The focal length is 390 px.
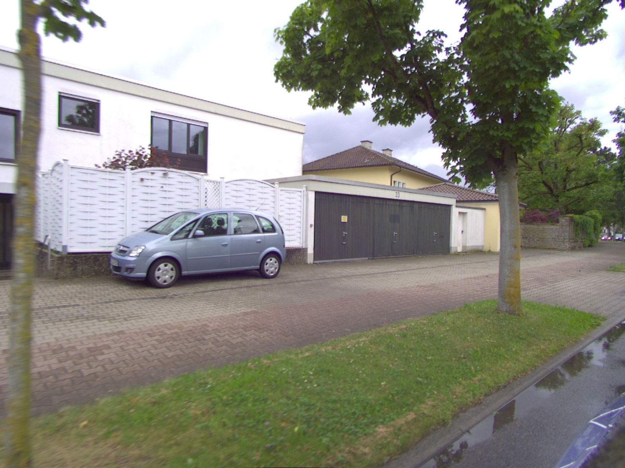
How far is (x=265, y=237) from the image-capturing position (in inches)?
359

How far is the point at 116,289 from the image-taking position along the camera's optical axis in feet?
23.0

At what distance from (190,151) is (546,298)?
13583mm

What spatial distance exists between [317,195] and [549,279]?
7.10m

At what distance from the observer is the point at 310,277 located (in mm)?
9608

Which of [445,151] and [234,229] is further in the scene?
[234,229]

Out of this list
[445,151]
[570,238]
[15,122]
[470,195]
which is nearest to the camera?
[445,151]

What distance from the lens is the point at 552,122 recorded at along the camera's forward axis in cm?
608

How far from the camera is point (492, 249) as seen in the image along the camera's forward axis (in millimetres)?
21514

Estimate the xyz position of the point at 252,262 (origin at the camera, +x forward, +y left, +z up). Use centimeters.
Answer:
(897, 140, -64)

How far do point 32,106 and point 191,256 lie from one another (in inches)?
244

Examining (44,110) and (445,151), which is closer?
(44,110)

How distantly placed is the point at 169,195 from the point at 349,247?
6.86 m

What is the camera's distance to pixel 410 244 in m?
16.7

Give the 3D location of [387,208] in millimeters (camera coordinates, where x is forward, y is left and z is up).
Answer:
(15604, -2979, 960)

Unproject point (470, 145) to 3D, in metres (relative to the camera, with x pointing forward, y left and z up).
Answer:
(6.28, -2.50, 1.35)

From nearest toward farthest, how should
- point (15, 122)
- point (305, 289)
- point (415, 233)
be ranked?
point (305, 289), point (15, 122), point (415, 233)

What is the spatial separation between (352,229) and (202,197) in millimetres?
5959

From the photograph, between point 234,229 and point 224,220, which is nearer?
point 224,220

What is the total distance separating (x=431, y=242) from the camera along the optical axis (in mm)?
17923

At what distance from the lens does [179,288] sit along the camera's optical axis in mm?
7446

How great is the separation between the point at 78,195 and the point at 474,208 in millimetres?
18296

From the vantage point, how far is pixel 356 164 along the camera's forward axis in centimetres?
3291
